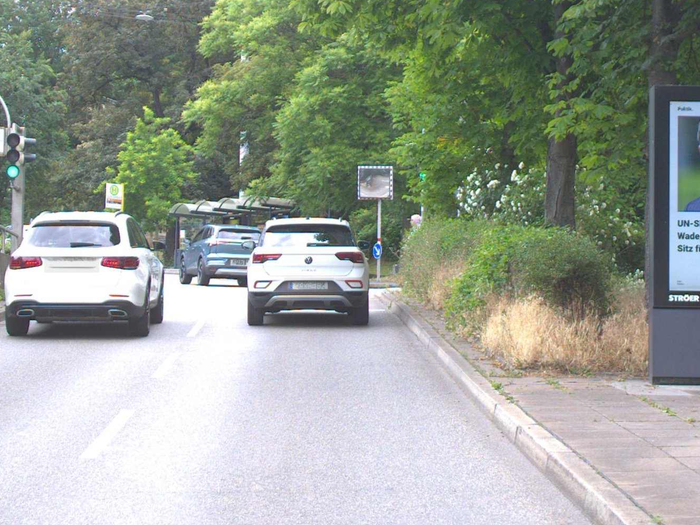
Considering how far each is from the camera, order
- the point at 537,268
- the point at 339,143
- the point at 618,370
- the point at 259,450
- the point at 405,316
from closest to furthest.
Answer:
the point at 259,450 → the point at 618,370 → the point at 537,268 → the point at 405,316 → the point at 339,143

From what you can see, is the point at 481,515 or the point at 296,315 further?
the point at 296,315

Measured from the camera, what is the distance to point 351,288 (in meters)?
25.2

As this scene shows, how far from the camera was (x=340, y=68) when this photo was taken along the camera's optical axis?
54667 millimetres

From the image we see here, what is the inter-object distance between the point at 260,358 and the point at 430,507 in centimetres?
1046

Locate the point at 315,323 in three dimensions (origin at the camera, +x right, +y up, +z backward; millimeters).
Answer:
(-517, -903, -26795)

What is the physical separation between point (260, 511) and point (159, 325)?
13.5 meters

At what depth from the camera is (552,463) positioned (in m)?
11.3

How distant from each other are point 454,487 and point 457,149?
2374cm

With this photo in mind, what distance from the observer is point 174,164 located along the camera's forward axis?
77.5 metres

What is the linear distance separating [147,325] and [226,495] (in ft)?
41.7

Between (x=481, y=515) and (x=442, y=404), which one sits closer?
(x=481, y=515)

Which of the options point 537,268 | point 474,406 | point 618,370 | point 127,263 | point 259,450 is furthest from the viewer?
point 127,263

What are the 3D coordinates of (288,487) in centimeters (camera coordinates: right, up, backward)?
(-37, -133, -1074)

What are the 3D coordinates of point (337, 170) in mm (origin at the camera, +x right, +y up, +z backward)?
(-365, 2774, -54657)

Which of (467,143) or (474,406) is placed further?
(467,143)

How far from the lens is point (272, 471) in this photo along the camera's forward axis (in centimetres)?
1141

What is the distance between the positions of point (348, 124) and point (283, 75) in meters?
4.37

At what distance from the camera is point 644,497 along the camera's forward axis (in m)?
9.48

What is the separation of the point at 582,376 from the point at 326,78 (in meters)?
38.6

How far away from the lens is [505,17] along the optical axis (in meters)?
22.3

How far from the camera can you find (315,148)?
5811 cm

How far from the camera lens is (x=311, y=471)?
37.7 feet
